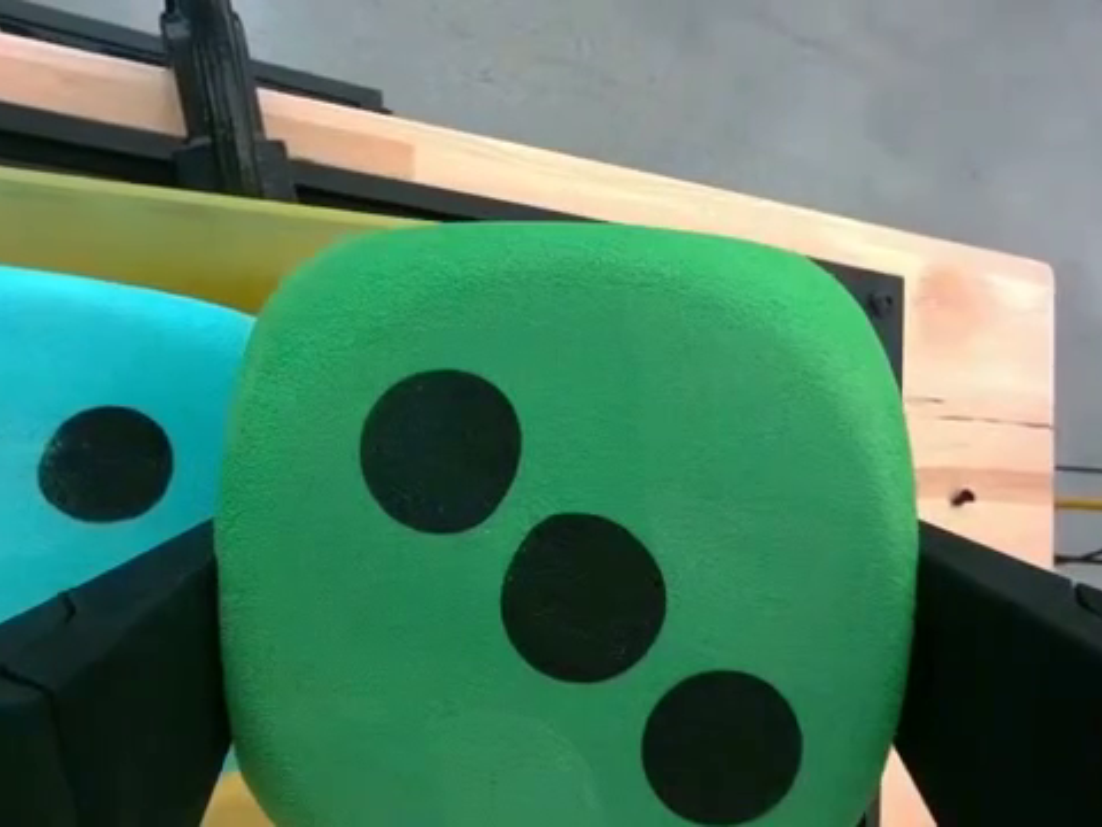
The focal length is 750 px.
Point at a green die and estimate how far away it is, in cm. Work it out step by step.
Pixel: (565, 518)
Endpoints: (216, 526), (914, 526)
Size in pixels = 914 - 216 = 698 px
True size: about 7.4 cm
Depth = focal length * true size / size in pixels = 750 * 7.4 / 698 = 8.0 cm
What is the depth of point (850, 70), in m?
1.412
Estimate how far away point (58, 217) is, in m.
0.124
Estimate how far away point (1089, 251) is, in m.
1.633
